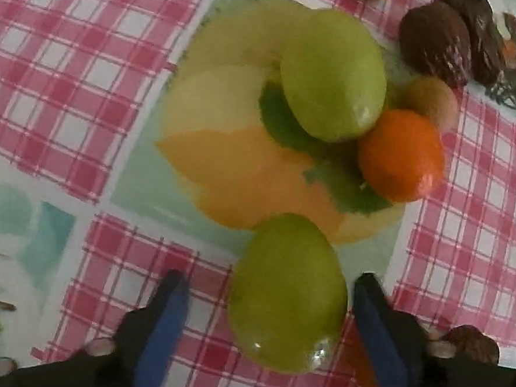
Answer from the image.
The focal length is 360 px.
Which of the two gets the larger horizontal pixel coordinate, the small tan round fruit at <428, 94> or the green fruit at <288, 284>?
The small tan round fruit

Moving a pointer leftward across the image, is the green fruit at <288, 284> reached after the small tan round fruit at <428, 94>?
Yes

